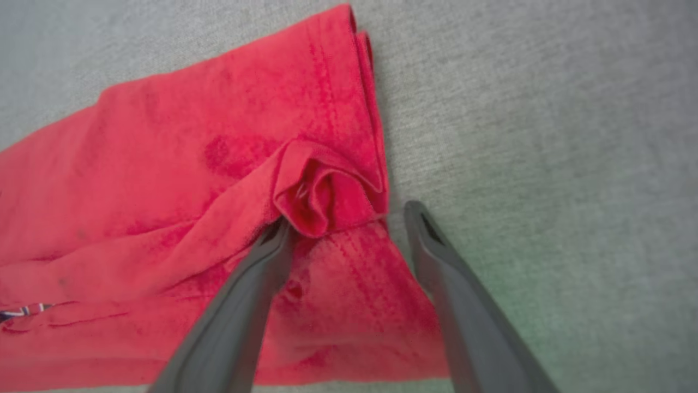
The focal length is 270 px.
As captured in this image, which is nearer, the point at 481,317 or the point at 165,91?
the point at 481,317

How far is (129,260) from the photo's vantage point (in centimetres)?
11.3

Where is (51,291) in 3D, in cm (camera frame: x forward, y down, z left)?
(12.3, 4.8, 14.6)

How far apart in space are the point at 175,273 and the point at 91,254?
53mm

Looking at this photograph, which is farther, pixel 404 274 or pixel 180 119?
pixel 180 119

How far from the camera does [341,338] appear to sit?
0.310 ft

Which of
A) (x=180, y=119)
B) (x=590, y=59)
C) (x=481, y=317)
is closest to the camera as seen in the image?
(x=481, y=317)

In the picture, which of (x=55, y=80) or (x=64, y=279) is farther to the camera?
(x=55, y=80)

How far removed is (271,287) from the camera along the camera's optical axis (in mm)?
78

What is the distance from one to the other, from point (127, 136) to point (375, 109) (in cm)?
11.3

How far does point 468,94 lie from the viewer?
0.304ft

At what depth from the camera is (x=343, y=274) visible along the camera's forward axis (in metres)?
0.09

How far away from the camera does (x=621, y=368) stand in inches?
3.05

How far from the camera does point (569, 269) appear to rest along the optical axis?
0.08 m

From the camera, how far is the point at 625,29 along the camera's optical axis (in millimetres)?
80

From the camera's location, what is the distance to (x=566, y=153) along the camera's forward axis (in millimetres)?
84

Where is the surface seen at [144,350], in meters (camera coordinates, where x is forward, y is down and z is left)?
(0.116, 0.071, 0.092)

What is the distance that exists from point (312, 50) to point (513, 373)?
0.357 ft

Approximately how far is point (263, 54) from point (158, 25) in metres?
0.09

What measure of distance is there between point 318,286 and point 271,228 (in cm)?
2.7

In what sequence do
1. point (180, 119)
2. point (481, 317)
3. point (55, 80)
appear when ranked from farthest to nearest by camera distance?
point (55, 80) > point (180, 119) > point (481, 317)

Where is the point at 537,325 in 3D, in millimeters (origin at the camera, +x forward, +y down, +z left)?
(85, 43, -62)

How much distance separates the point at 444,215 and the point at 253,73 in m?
0.09
